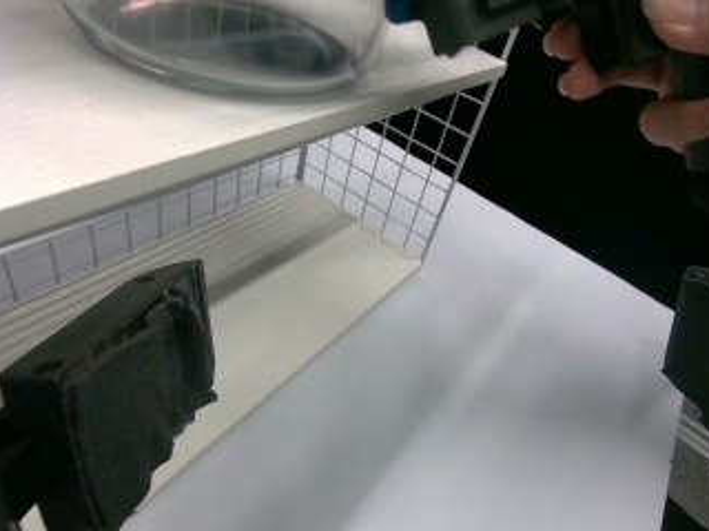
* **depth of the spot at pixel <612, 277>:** 51.0 centimetres
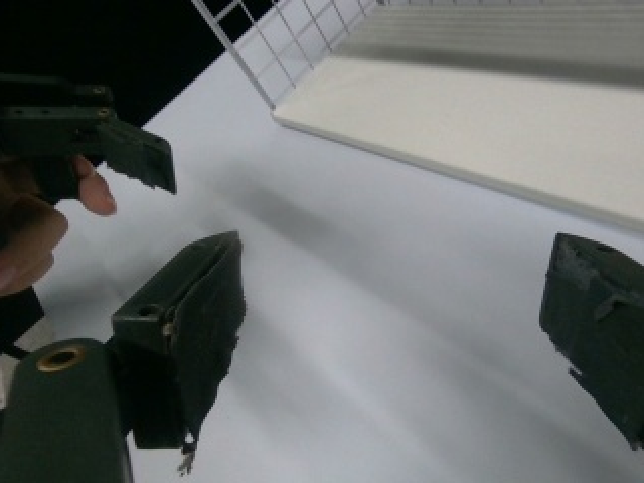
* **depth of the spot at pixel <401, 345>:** 20.9 centimetres
